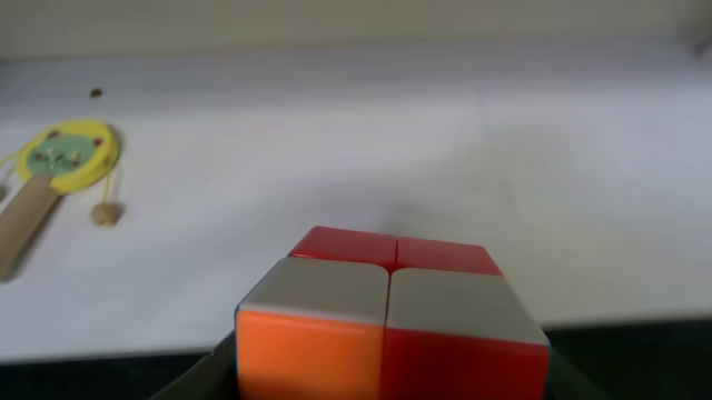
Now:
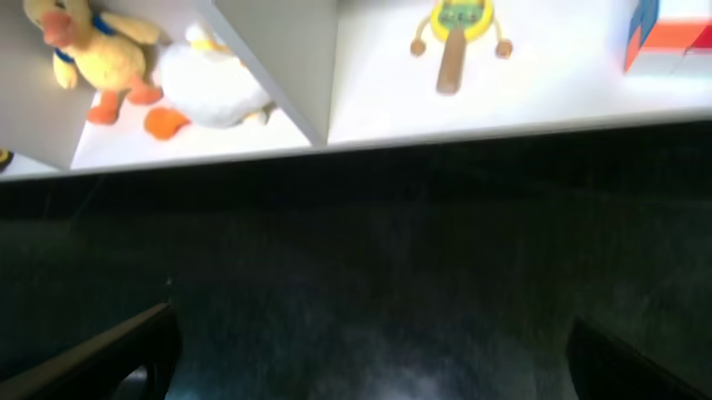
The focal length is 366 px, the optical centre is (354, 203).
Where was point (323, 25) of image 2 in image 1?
out of view
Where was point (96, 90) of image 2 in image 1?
out of view
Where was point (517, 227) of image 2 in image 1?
out of view
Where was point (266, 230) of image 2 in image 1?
out of view
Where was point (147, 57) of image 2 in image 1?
out of view
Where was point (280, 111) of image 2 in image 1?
out of view
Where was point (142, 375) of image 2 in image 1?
on the gripper
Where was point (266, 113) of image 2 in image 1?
out of view
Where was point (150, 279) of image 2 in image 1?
out of view
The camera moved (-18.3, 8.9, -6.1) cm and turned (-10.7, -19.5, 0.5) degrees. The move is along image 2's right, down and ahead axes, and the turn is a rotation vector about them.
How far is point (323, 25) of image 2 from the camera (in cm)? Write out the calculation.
In image 1: out of view, so can't triangulate
Depth ≈ 32.0 cm
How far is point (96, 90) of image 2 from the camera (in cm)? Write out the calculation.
In image 1: out of view, so can't triangulate
Depth ≈ 42.6 cm
